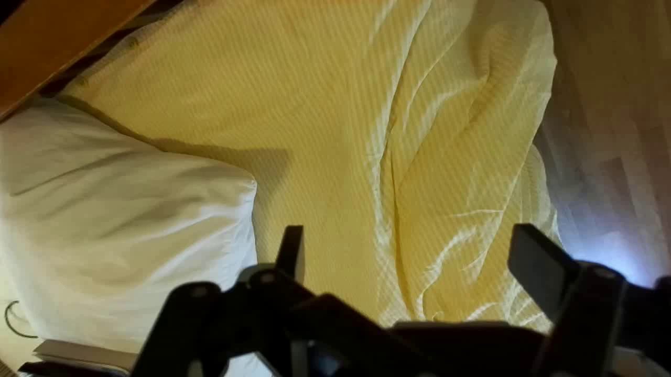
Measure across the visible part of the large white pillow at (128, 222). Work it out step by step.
True size ≈ 30.1 cm
Endpoints: (128, 137), (128, 351)
Apparent size = 351 - 137 = 214 px
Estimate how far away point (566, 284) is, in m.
0.125
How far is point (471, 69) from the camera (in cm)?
45.8
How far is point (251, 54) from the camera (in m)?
0.461
